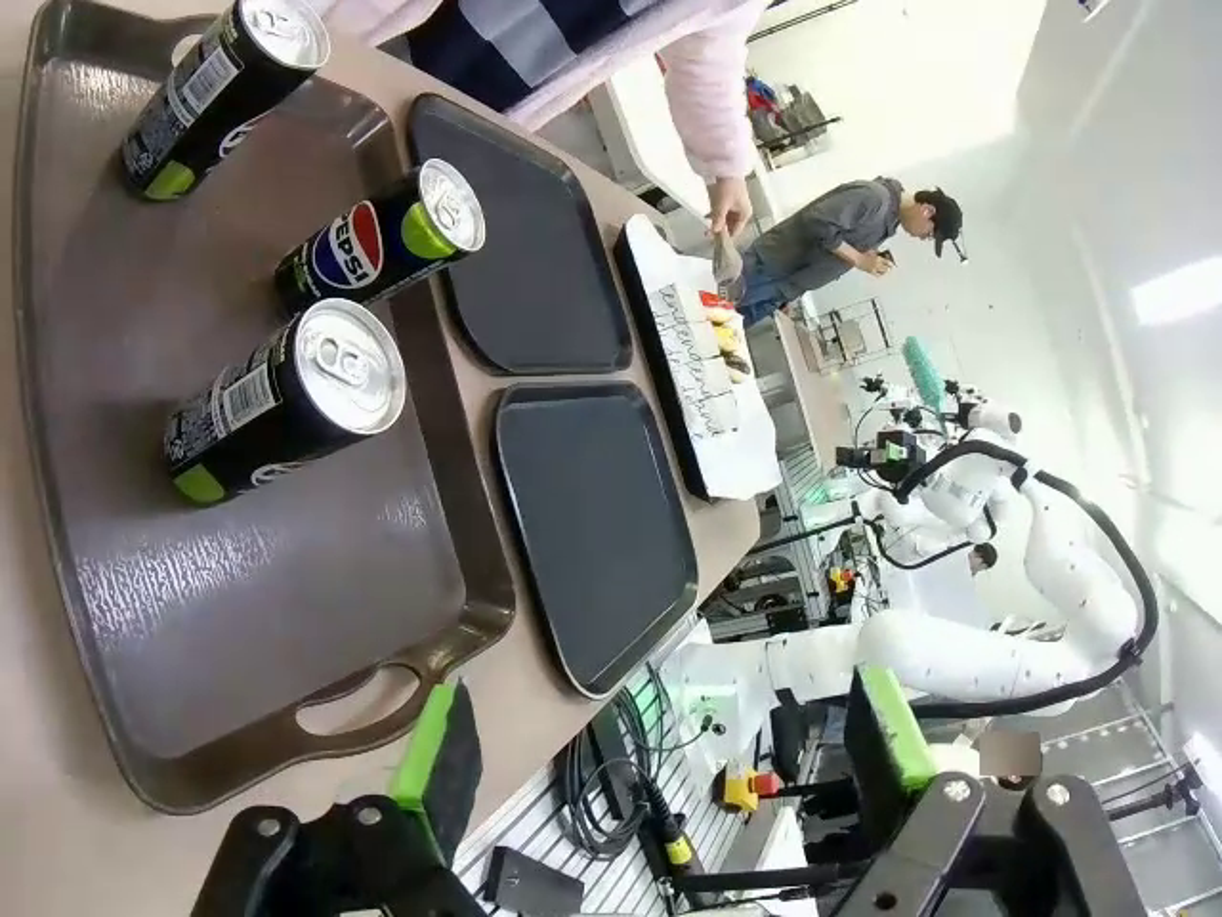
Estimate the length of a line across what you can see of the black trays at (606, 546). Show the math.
True size: about 26.4 cm
Opposite edges: (561, 387), (639, 663)
Size in pixels = sqrt((639 - 561)^2 + (663 - 387)^2) = 287 px
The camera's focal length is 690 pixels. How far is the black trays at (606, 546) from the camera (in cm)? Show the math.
Depth = focal length * true size / size in pixels = 690 * 26.4 / 287 = 63.5 cm
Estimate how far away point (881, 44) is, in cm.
318.9
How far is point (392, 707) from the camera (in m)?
0.346
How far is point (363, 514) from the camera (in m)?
0.373
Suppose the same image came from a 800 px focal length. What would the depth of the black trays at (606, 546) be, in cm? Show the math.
Depth = focal length * true size / size in pixels = 800 * 26.4 / 287 = 73.6 cm
